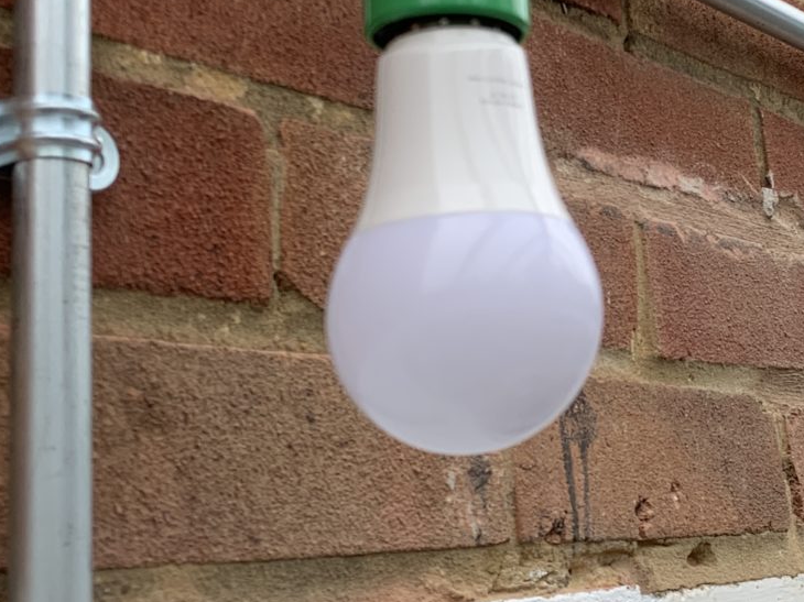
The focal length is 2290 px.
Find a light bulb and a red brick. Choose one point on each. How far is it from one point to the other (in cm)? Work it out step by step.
Light bulb: at (459, 254), depth ≈ 51.7 cm
Red brick: at (248, 464), depth ≈ 71.0 cm
Offset across the image ≈ 11.2 cm
Depth offset = 71.0 - 51.7 = 19.3 cm
Total distance = √(offset across the image² + depth offset²) = √(11.2² + 19.3²) = 22.3 cm
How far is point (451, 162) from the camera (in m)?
0.528
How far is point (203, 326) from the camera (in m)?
0.707
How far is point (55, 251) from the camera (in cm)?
62.2
